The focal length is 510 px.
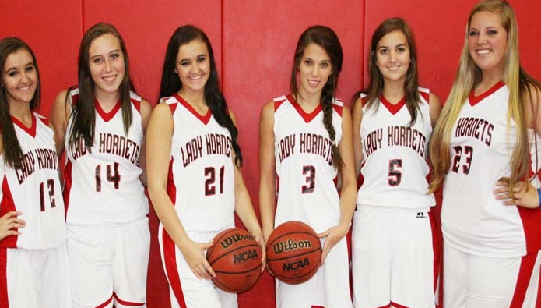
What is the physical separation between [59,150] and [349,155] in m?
1.22

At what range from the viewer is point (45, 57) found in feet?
8.13

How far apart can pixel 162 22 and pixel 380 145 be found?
3.95 feet

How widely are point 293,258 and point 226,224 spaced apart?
33 cm

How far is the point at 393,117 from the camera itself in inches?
84.4

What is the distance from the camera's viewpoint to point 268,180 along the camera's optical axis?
7.20 ft

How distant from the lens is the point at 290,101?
2.22 meters

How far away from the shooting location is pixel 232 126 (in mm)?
2111

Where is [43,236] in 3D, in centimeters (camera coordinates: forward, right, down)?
(190, -85, 31)

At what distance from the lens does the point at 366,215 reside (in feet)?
6.95

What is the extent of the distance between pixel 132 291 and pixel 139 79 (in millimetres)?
1032

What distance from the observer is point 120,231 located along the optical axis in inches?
79.7

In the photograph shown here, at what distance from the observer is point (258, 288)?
2.62 m

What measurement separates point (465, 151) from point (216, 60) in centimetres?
124

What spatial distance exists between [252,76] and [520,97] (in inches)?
47.3

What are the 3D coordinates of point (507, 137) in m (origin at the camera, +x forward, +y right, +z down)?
(1.86, 0.86, -0.06)

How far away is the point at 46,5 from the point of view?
8.07 ft

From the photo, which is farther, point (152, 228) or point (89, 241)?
point (152, 228)

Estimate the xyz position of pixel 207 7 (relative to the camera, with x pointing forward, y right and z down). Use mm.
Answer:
(2473, -308, -714)

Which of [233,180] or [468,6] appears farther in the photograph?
[468,6]
